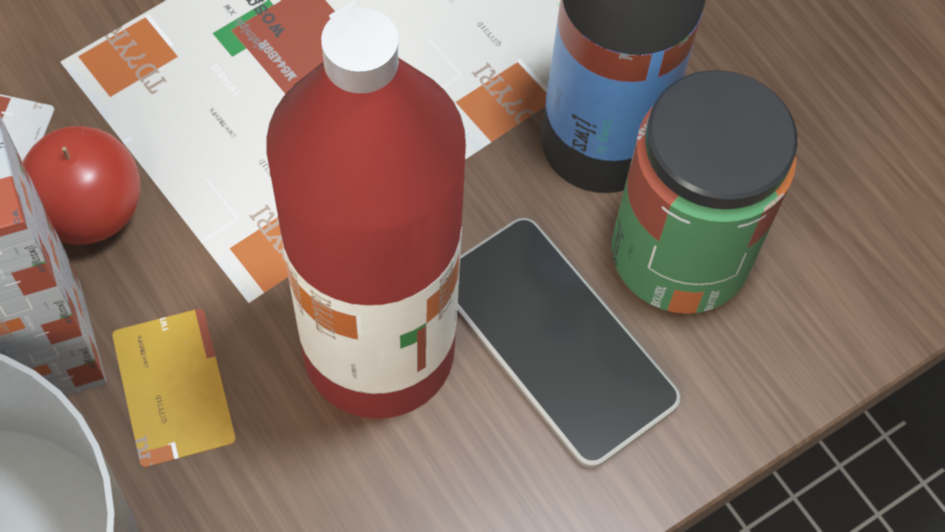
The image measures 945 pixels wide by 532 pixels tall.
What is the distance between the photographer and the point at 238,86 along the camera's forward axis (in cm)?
94.1

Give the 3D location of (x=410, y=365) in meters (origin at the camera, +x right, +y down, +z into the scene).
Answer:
(-0.033, 0.052, 0.787)

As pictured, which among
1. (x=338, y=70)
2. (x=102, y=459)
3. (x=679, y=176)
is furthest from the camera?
(x=679, y=176)

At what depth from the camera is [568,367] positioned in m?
0.856

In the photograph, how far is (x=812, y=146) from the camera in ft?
3.070

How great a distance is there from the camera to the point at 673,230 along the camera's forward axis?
794 mm

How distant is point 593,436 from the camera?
2.751 feet

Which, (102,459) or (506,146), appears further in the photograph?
(506,146)

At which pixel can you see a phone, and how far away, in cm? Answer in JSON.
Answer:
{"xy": [561, 343], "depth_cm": 86.3}

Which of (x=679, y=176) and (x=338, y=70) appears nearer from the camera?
(x=338, y=70)

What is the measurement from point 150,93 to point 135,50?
1.34 inches

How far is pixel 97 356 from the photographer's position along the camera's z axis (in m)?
0.845

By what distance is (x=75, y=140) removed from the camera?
84.9cm

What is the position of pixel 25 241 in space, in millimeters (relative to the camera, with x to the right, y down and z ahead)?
(-206, -11, 688)

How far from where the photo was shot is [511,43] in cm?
96.2

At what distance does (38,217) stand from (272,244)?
0.578 ft

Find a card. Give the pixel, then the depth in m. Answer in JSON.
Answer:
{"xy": [173, 388], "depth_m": 0.851}

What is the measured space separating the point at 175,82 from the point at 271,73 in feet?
0.198

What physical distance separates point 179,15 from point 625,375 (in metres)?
0.372
